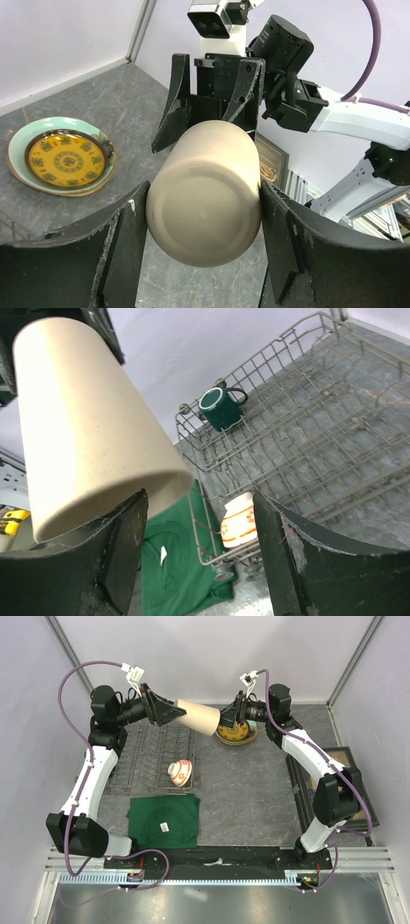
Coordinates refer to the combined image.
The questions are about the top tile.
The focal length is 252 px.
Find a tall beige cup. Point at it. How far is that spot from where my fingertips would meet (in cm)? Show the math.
Where the fingertips would meet: at (206, 186), depth ~ 14.9 cm
Tall beige cup: at (205, 212), depth ~ 12.8 cm
Ahead = object depth - fingertip depth = 12.8 - 14.9 = -2.1 cm
Right of the fingertips ~ 0.0 cm
Down from the fingertips ~ 1.1 cm
Straight-line distance = sqrt(ahead**2 + right**2 + down**2) = sqrt((-2.1)**2 + 0.0**2 + 1.1**2) = 2.4 cm
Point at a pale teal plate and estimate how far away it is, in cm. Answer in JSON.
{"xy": [18, 138], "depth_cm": 48.7}
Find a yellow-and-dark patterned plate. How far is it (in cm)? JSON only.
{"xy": [64, 158], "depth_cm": 51.8}
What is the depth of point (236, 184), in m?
0.124
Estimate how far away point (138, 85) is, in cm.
83.0
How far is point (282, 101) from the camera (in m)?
0.351
